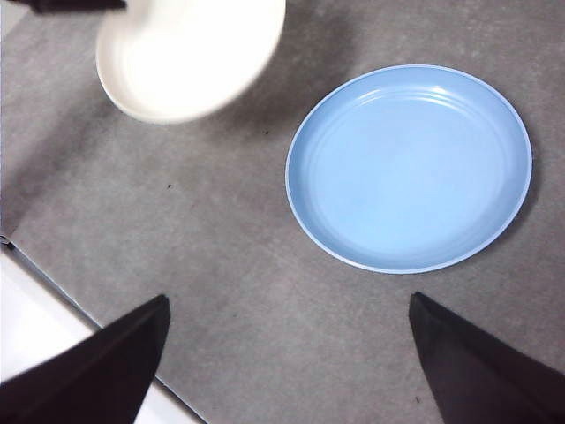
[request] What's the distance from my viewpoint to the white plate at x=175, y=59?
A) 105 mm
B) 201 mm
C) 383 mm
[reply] C
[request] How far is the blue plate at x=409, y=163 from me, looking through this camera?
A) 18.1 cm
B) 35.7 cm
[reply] B
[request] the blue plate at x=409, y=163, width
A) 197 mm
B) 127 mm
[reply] A
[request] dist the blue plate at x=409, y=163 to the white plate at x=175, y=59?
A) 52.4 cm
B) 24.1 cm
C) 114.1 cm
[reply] B
